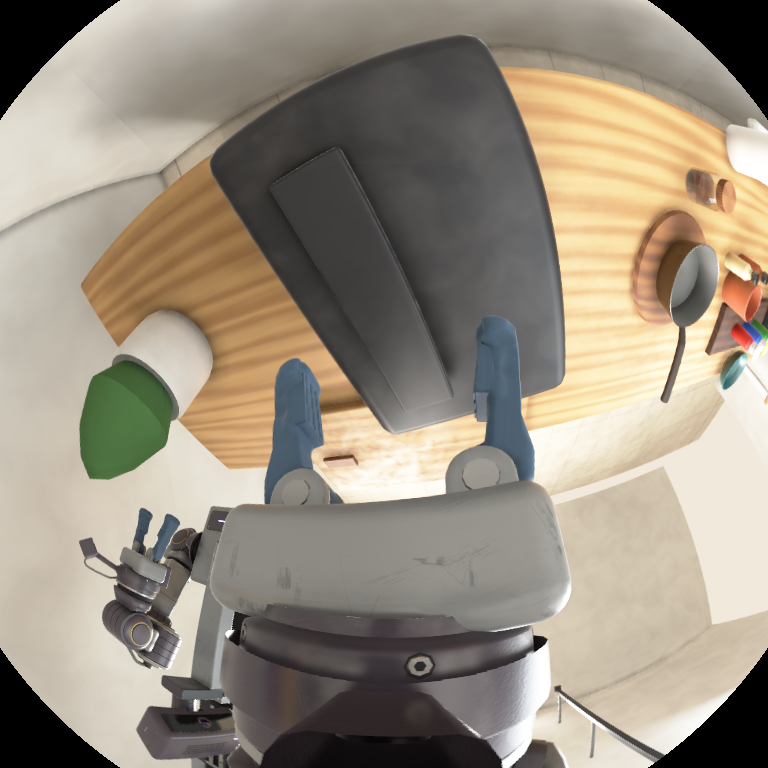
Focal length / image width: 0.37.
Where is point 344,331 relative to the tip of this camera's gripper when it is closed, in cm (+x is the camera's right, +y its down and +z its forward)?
(-3.6, -3.0, 10.3)

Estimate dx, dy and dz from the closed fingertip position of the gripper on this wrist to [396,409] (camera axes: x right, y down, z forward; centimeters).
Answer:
(0.9, 3.9, 16.4)

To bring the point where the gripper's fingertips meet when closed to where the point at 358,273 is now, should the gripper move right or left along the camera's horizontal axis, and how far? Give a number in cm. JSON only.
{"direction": "left", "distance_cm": 2.0}

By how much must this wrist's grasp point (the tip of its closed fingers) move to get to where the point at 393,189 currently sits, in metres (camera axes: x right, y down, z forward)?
(0.003, -0.112, 0.027)

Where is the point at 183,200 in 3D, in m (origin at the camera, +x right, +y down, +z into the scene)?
(-0.301, -0.275, 0.281)

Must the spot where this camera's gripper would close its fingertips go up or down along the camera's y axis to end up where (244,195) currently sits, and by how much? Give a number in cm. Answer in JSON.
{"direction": "up", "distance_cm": 11.9}

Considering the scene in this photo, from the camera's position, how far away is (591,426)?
201.3 centimetres

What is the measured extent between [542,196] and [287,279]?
198 mm

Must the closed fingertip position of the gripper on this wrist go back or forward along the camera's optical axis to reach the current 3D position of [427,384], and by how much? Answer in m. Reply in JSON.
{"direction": "forward", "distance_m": 0.117}

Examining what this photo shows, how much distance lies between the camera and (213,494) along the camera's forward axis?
1.054 metres

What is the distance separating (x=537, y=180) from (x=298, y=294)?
197 mm

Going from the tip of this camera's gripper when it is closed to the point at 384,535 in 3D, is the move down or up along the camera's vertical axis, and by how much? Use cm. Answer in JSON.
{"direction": "down", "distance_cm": 3.9}

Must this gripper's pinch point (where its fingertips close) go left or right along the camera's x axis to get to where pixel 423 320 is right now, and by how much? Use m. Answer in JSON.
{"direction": "right", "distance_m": 0.025}

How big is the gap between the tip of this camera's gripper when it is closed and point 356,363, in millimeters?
128

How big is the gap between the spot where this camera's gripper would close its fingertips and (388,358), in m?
0.100

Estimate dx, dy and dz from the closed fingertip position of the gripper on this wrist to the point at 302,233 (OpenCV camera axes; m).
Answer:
(-0.055, -0.083, 0.033)

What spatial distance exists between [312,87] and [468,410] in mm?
312

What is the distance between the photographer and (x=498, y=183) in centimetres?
14.1

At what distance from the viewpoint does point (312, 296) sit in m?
0.204

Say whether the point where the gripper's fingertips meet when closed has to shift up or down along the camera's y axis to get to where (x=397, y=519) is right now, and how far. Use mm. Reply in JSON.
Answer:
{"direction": "down", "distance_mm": 36}
